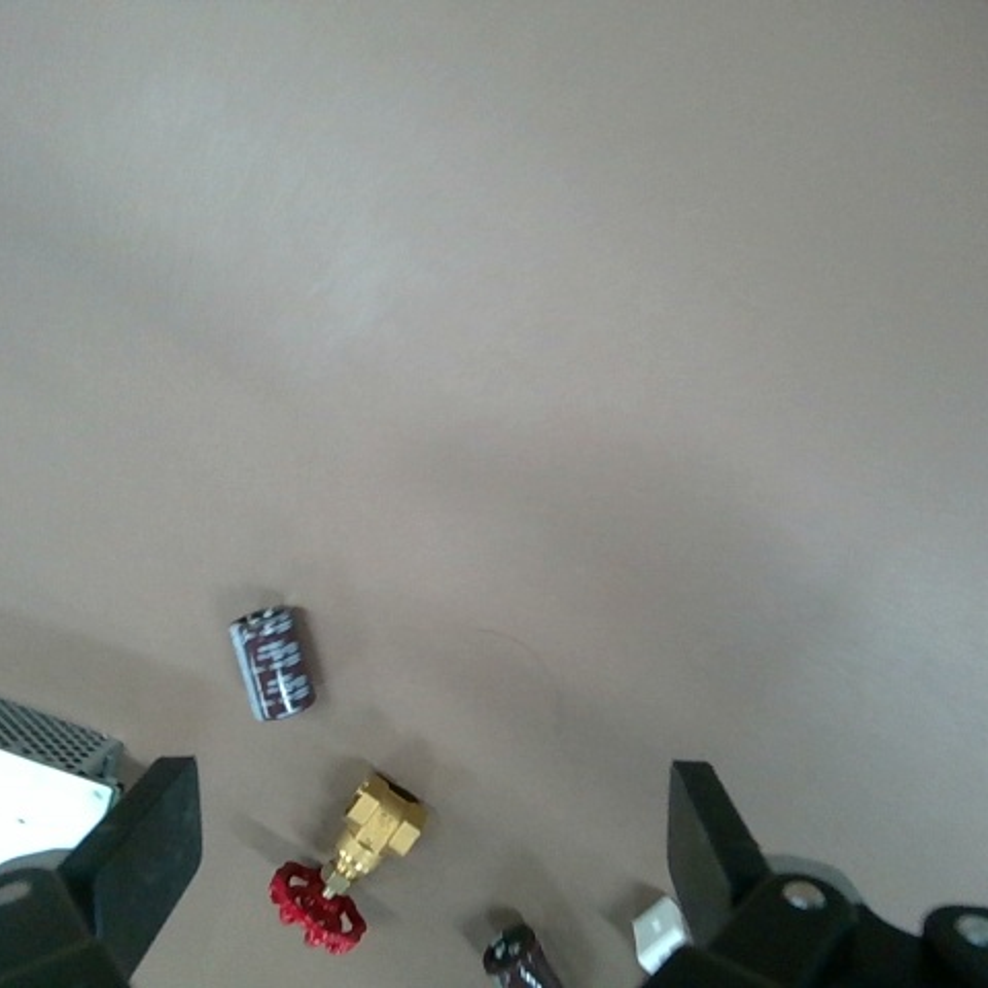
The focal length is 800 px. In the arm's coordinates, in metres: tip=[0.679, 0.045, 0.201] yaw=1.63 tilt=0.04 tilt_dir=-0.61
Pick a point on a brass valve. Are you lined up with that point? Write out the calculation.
Brass valve: at (359, 853)
Going straight down, the gripper lands at: (474, 580)
Offset right in the image ≈ -0.055 m
Offset up in the image ≈ -0.125 m
Image right, in the arm's axes = (cos(yaw), sin(yaw)) = (cos(1.63), sin(1.63)) = (-0.059, 0.998)
Image up, in the arm's axes = (-sin(yaw), cos(yaw)) = (-0.998, -0.059)
Move = offset right * image right + offset up * image up = -0.055 * (-0.059, 0.998) + (-0.125) * (-0.998, -0.059) = (0.128, -0.048) m
Goal = tip + move = (0.679, 0.045) + (0.128, -0.048) = (0.807, -0.003) m
Length of the move = sqrt(0.128^2 + (-0.048)^2) = 0.137 m
Lined up (within 0.02 m)? 0.137 >= 0.02, so no
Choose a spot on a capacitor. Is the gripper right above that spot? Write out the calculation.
Capacitor: at (276, 663)
Going straight down, the gripper lands at: (474, 580)
Offset right in the image ≈ -0.090 m
Offset up in the image ≈ -0.034 m
Image right, in the arm's axes = (cos(yaw), sin(yaw)) = (cos(1.63), sin(1.63)) = (-0.059, 0.998)
Image up, in the arm's axes = (-sin(yaw), cos(yaw)) = (-0.998, -0.059)
Move = offset right * image right + offset up * image up = -0.090 * (-0.059, 0.998) + (-0.034) * (-0.998, -0.059) = (0.039, -0.088) m
Goal = tip + move = (0.679, 0.045) + (0.039, -0.088) = (0.718, -0.043) m
Length of the move = sqrt(0.039^2 + (-0.088)^2) = 0.096 m
Lined up (within 0.02 m)? 0.096 >= 0.02, so no
